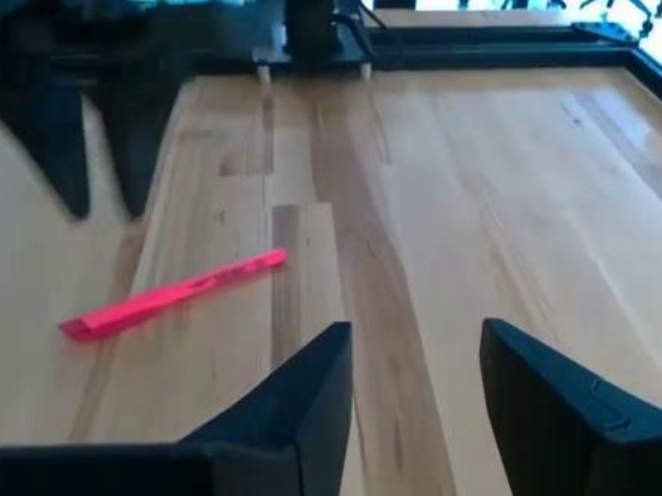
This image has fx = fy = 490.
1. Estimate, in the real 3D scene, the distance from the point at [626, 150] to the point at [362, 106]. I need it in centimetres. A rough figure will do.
25 centimetres
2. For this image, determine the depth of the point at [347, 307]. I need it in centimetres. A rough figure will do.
30 centimetres
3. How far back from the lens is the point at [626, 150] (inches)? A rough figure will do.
17 inches
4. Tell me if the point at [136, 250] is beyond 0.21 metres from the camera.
Yes
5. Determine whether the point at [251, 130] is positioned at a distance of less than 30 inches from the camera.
Yes
